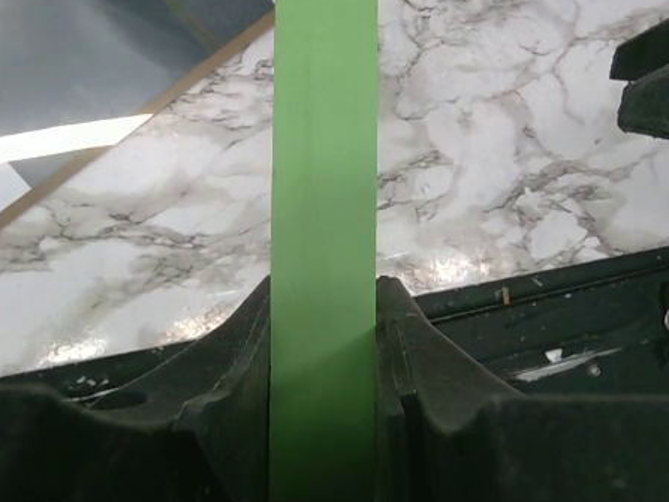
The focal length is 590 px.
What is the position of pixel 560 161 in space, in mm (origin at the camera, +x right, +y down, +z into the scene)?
(201, -80, 508)

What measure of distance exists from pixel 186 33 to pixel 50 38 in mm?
94

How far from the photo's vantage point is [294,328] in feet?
0.36

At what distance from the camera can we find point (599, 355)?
20.97 inches

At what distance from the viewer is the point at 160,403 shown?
74 millimetres

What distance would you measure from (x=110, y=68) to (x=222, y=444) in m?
0.41

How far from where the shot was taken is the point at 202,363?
9.1 centimetres

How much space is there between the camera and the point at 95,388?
453 millimetres

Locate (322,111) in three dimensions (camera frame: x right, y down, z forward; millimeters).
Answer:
(-2, -26, 108)

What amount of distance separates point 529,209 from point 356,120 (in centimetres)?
43.3

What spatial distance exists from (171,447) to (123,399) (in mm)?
25

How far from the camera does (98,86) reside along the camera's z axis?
0.42m

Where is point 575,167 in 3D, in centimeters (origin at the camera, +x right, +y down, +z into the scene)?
(21.6, -7.5, 51.2)

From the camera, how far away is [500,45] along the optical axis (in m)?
0.49

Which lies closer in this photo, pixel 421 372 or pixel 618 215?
pixel 421 372

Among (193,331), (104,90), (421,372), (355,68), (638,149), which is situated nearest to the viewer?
(421,372)

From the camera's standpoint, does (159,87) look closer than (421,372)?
No

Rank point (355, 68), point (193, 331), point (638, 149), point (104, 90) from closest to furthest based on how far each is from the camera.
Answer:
point (355, 68), point (104, 90), point (193, 331), point (638, 149)

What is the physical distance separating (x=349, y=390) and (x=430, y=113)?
15.77 inches

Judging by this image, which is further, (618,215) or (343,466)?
(618,215)

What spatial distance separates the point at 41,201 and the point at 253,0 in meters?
0.21

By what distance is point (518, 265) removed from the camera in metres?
0.51

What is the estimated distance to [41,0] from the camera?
1.348 ft
